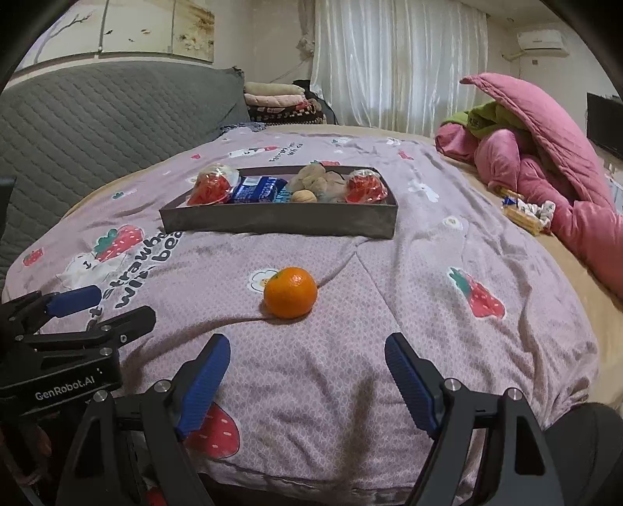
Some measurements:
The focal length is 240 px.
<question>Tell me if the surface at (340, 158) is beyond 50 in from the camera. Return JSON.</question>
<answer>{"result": false}</answer>
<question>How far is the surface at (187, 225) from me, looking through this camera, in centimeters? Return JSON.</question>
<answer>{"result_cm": 27.2}</answer>
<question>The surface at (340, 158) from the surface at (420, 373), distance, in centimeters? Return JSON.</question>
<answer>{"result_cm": 62.6}</answer>
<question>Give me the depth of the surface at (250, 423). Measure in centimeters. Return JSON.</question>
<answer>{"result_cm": 11.8}</answer>
